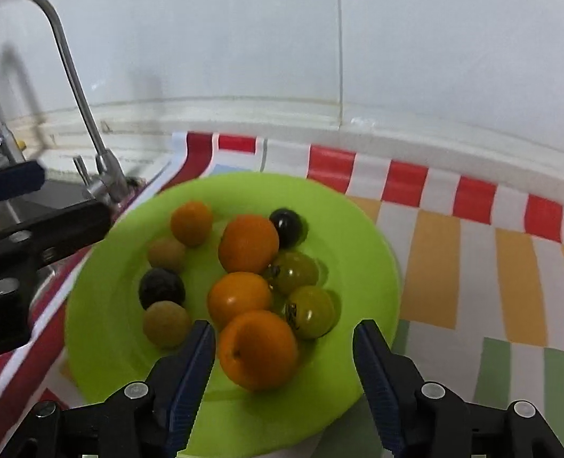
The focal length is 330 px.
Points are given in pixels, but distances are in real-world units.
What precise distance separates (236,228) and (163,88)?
228mm

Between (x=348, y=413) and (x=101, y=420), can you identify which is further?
(x=348, y=413)

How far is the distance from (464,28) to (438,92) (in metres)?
0.061

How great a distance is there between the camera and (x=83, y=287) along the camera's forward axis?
0.201m

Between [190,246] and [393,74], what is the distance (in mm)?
210

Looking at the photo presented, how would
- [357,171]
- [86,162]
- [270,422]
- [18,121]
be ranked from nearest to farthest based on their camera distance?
[270,422], [357,171], [86,162], [18,121]

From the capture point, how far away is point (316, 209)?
0.241 m

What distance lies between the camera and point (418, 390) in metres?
0.072

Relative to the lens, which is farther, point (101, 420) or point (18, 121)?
point (18, 121)

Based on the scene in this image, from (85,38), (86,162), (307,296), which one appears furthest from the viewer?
(86,162)

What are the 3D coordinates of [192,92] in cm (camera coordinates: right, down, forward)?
(-9.5, -14.6, 31.9)

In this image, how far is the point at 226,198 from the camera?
10.39 inches

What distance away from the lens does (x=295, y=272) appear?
18.6 centimetres

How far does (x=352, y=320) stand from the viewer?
0.174 metres

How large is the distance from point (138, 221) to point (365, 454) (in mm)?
227

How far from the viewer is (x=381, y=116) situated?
0.880ft

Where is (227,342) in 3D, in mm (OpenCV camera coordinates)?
(-25, 53, 145)

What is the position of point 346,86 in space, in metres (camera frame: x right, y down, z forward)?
(0.056, -0.123, 0.262)

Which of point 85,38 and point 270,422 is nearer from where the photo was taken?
point 270,422

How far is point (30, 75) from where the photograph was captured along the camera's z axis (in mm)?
376

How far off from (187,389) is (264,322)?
0.072 metres

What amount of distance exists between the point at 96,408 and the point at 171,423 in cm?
2.4

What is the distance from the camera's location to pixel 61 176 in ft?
1.277
